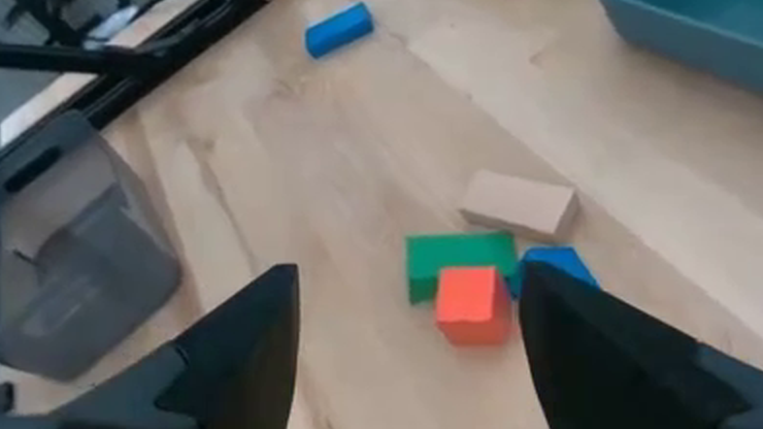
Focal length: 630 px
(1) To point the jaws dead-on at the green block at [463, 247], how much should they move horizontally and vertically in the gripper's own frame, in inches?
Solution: Right by 2.1 in, down by 4.0 in.
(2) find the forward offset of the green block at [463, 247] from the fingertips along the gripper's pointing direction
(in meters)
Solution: Roughly 0.218 m.
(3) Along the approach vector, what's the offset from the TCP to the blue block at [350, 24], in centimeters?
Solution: Roughly 44.8 cm.
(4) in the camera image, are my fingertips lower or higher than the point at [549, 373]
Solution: Higher.
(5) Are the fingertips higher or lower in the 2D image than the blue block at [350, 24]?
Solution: Lower.
